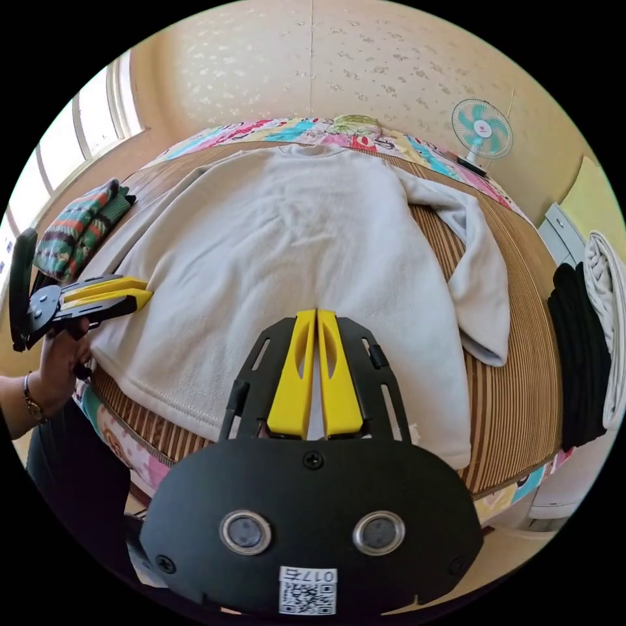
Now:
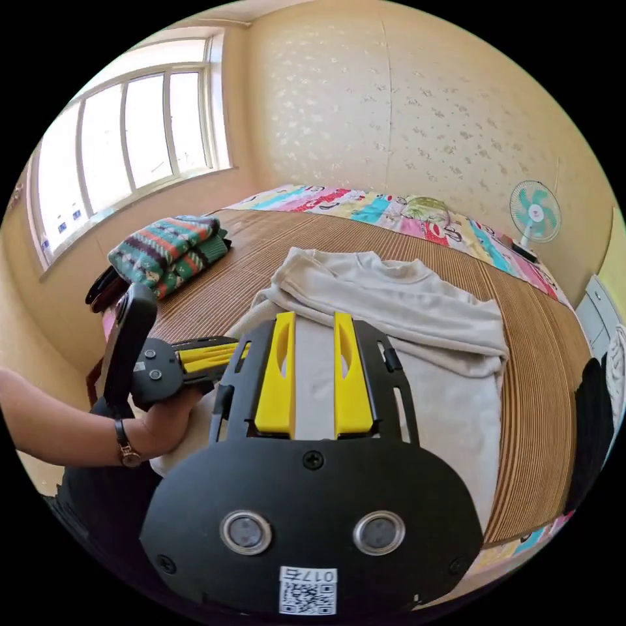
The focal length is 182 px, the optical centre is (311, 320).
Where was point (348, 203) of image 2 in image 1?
[265, 129]
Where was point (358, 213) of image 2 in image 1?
[273, 135]
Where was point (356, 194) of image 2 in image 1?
[277, 122]
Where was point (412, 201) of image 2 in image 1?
[339, 119]
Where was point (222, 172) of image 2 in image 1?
[133, 138]
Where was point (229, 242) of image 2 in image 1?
[132, 197]
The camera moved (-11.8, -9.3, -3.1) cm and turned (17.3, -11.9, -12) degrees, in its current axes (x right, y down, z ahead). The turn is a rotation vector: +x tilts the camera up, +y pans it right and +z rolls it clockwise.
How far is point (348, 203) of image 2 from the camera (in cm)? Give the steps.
In image 1: (265, 129)
Lens distortion: too large to triangulate
Estimated depth ≈ 101.0 cm
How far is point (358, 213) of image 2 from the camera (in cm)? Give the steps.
In image 1: (273, 135)
Lens distortion: too large to triangulate
Estimated depth ≈ 85.4 cm
